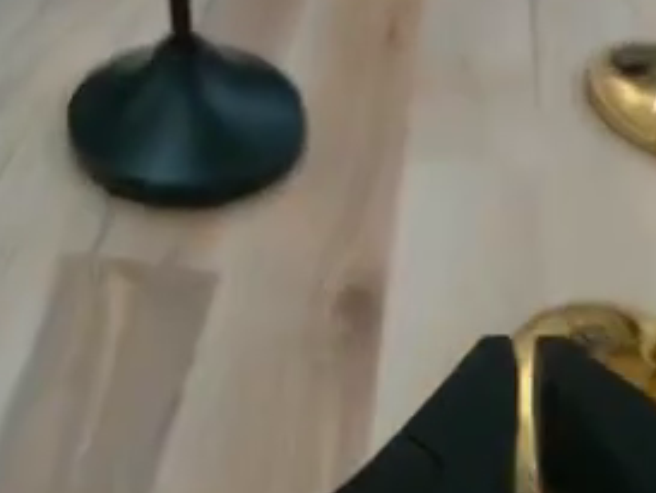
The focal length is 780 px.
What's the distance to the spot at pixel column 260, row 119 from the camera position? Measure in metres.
It's roughly 0.236 metres from the lens.
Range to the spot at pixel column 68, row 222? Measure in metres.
About 0.221 metres from the camera.
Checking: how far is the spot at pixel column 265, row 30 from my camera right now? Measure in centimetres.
About 28.8 centimetres from the camera.
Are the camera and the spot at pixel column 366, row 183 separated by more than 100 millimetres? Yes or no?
yes
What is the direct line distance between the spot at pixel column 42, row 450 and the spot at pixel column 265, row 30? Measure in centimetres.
approx 16.9 centimetres
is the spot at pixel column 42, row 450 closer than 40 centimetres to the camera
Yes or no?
yes
